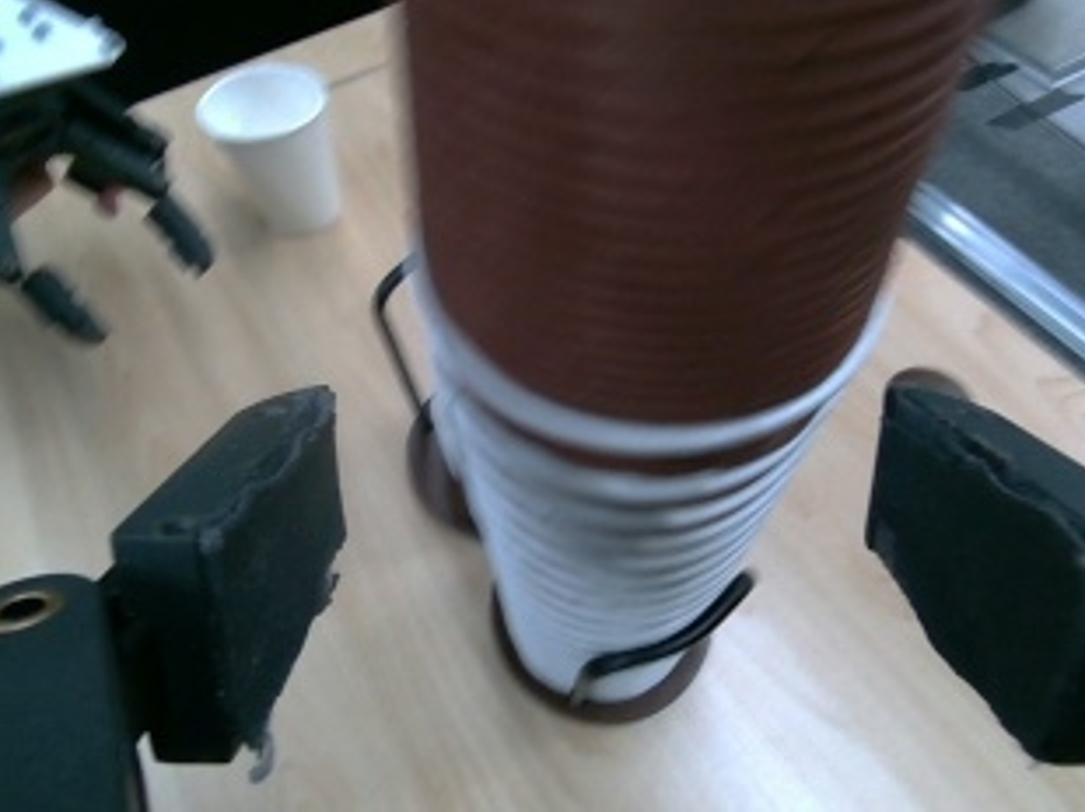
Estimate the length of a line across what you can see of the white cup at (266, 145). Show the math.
Physical size ~ 10.6 cm
Opposite edges: (257, 64), (277, 231)
Apparent size = sqrt((277 - 257)**2 + (231 - 64)**2) = 168 px
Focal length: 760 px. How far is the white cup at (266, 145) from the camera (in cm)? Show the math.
Distance from the camera = focal length * physical size / apparent size = 760 * 10.6 / 168 = 48.0 cm
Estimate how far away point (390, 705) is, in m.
0.358
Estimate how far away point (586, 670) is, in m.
0.268
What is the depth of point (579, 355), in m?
0.117
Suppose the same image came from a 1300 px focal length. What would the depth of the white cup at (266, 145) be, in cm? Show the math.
Distance from the camera = focal length * physical size / apparent size = 1300 * 10.6 / 168 = 82.0 cm
